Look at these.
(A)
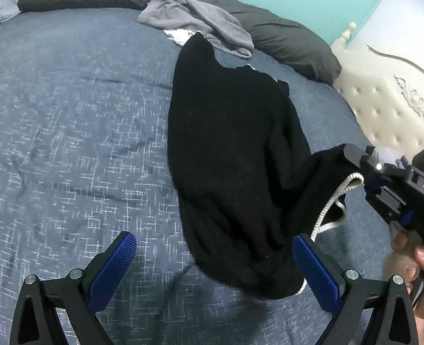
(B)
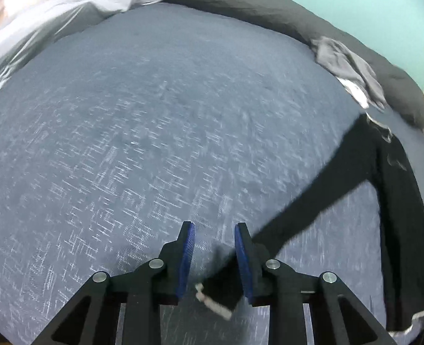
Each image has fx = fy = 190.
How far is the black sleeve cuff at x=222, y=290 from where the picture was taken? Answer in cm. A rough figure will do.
Somewhere near 15cm.

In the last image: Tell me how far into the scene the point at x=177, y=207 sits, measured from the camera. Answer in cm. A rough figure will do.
Estimated at 19cm.

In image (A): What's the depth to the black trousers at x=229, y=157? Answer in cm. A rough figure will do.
21cm.

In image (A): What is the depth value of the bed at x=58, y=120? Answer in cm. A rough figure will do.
I'd say 17cm.

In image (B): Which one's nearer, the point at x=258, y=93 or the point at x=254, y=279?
The point at x=254, y=279 is closer.

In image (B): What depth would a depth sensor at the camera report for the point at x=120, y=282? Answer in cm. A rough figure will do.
Looks like 7cm.

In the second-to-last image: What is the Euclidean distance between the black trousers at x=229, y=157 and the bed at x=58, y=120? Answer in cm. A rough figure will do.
21cm or so.

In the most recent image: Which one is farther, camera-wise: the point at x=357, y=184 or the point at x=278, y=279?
I think the point at x=357, y=184.

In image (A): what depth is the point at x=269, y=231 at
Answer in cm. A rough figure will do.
Maybe 18cm.

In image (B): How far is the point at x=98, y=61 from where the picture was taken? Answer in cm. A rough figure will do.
I'd say 29cm.

